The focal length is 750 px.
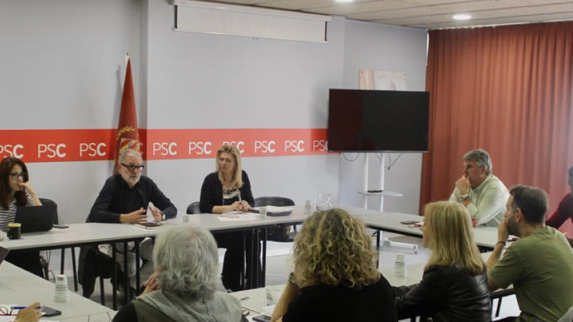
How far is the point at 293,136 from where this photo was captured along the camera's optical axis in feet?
26.5

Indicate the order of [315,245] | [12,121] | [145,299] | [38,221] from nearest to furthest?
[145,299]
[315,245]
[38,221]
[12,121]

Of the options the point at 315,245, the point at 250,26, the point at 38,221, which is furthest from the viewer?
the point at 250,26

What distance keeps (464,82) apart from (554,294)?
18.9 ft

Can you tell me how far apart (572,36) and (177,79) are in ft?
13.7

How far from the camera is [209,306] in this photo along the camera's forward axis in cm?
239

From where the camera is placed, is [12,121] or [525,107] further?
[525,107]

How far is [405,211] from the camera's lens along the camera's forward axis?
9420 millimetres

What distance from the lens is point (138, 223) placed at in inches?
209

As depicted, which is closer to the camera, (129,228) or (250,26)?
(129,228)

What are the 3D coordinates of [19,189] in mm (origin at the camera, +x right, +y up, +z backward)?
(-1831, -196, -5032)

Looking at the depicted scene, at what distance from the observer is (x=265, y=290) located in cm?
358

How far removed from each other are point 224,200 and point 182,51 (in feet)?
5.85

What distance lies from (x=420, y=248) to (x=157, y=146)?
3465 millimetres

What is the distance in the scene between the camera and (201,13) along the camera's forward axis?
710 cm

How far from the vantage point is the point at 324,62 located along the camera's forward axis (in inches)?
323

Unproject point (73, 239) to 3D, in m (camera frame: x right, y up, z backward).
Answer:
(-1.35, -0.50, -4.66)

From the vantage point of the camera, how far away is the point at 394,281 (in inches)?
157

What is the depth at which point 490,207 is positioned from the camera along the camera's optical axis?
5.63m

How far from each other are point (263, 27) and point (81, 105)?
2.04 meters

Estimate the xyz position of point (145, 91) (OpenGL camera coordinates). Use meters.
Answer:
(-1.30, 0.64, -6.88)

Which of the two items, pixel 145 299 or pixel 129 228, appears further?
pixel 129 228

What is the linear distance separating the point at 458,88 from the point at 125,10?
167 inches
